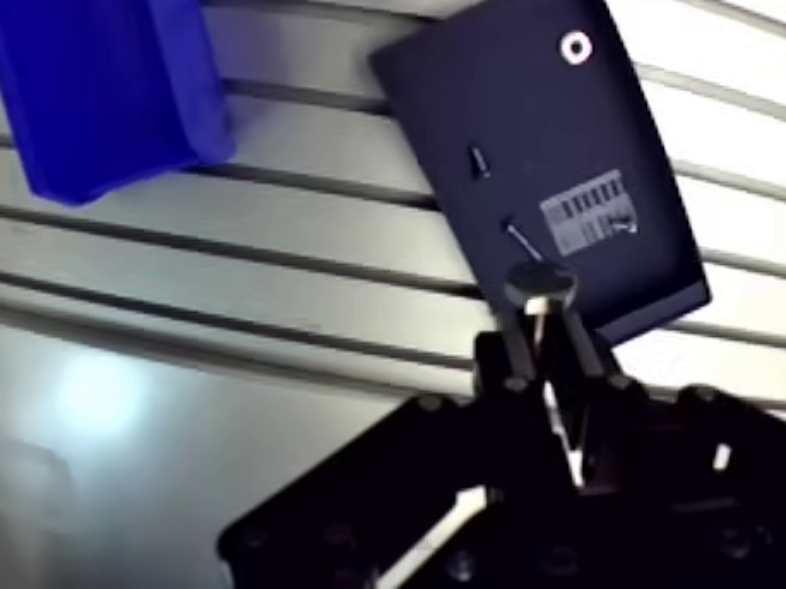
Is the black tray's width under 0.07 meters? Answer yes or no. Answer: No
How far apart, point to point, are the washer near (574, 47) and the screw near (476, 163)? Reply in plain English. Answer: I get 0.085 meters.
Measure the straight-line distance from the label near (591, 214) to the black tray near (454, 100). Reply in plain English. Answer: Best guess: 0.103 meters.
